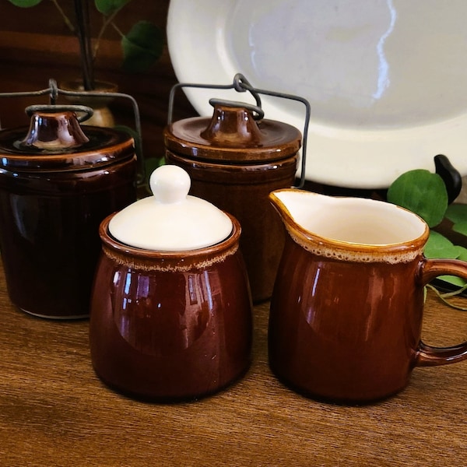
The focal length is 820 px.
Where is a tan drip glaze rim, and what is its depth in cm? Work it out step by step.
Position in the image: (350, 247)
Endpoints: (274, 206), (423, 245)
Size in pixels = sqrt((423 - 274)^2 + (245 - 206)^2) = 154 px
True size: about 7.8 cm
Depth = focal length * true size / size in pixels = 820 * 7.8 / 154 = 41.5 cm
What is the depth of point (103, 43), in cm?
67.2
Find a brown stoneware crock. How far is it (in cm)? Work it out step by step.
Position in the image: (171, 296)
Endpoints: (169, 398), (171, 167)
Size in pixels = sqrt((171 - 169)^2 + (398 - 167)^2) = 231 px
True size: about 11.8 cm
Depth = focal length * true size / size in pixels = 820 * 11.8 / 231 = 41.9 cm
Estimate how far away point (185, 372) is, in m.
0.422
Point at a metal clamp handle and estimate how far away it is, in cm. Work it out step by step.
Position in the image: (254, 92)
Endpoints: (180, 82), (307, 132)
Size in pixels = sqrt((307 - 180)^2 + (132 - 82)^2) = 136 px
True size: about 8.9 cm
Depth = focal length * true size / size in pixels = 820 * 8.9 / 136 = 53.7 cm
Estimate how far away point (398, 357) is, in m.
0.428
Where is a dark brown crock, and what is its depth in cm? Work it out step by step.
Position in the image: (240, 177)
Endpoints: (214, 107), (270, 294)
Size in pixels = sqrt((270 - 214)^2 + (294 - 107)^2) = 195 px
True size: about 11.7 cm
Depth = focal length * true size / size in pixels = 820 * 11.7 / 195 = 49.2 cm
